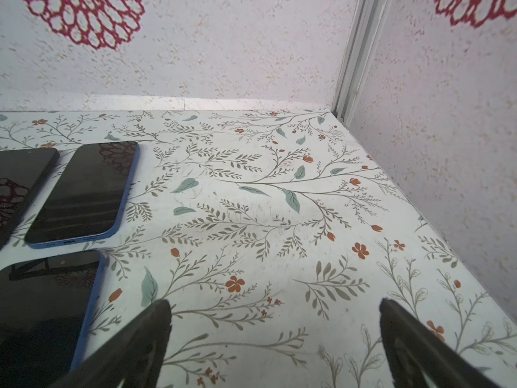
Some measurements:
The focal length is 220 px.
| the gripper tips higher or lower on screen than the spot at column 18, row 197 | lower |
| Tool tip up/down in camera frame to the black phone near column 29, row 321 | down |
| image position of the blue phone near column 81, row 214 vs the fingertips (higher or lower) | higher |
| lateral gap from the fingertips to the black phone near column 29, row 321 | left 6.6 in |
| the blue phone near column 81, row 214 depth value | 8.3 in |
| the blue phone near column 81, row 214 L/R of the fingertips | left |
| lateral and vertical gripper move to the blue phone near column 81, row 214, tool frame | left 7.4 in / down 1.1 in |
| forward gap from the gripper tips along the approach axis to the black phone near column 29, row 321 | 1.4 in |
